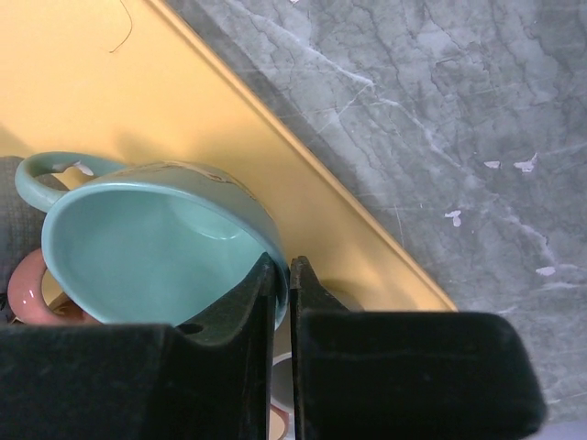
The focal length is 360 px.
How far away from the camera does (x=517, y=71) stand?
0.149m

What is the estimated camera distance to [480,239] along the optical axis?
19.9cm

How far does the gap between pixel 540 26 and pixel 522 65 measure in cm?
1.5

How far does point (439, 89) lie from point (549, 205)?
0.090m

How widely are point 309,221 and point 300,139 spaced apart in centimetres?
4.5

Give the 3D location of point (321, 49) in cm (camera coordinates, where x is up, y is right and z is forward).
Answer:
(6.9, 0.9, 14.7)

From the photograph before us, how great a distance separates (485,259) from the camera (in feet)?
0.682

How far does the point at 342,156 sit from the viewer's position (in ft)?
0.571

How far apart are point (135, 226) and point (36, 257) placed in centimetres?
3.9

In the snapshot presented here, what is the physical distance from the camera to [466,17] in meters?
0.138

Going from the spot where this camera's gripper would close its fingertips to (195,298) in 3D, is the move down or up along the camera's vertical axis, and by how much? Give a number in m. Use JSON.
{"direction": "down", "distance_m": 0.023}

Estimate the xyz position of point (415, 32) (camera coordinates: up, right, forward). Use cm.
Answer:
(7.4, 4.6, 14.2)

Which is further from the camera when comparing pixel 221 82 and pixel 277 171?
pixel 277 171

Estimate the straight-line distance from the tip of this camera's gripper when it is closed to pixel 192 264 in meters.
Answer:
0.062

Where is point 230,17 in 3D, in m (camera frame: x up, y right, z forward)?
(0.079, -0.028, 0.142)

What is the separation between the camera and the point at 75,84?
0.156 m

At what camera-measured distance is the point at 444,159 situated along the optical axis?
0.173 meters

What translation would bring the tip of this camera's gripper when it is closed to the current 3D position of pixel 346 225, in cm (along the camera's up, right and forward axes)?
(1.2, 2.8, 4.3)

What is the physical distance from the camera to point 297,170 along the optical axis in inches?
6.91

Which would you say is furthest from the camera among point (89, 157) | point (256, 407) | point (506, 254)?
point (506, 254)

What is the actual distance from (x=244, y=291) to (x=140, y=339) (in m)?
0.065

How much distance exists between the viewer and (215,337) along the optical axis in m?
0.066

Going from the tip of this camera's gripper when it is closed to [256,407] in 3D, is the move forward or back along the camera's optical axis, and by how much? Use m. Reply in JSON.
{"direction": "back", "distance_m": 0.052}

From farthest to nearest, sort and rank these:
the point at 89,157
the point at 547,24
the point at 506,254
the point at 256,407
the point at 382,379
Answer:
the point at 506,254 > the point at 89,157 > the point at 547,24 > the point at 256,407 > the point at 382,379

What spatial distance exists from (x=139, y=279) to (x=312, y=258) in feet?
0.299

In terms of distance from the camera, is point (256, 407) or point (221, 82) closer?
point (256, 407)

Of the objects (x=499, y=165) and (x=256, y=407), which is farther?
(x=499, y=165)
